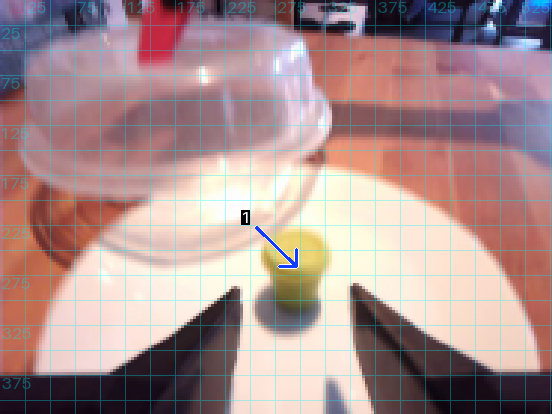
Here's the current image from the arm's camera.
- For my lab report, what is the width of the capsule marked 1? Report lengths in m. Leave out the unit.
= 0.026
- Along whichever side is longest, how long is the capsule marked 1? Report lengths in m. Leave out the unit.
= 0.038
